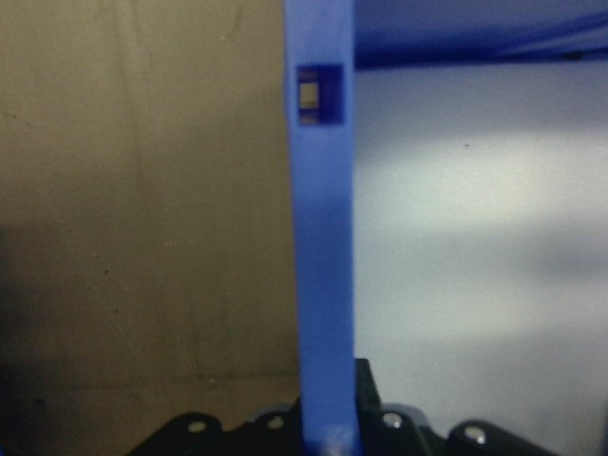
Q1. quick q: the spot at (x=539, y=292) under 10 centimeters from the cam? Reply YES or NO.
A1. NO

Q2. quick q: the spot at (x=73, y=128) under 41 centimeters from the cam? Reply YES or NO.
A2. YES

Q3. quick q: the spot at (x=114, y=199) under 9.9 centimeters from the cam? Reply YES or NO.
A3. NO

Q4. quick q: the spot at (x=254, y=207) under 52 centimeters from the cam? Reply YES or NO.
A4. YES

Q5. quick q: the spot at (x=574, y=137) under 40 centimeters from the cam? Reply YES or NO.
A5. YES

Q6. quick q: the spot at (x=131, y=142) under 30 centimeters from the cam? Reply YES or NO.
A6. YES

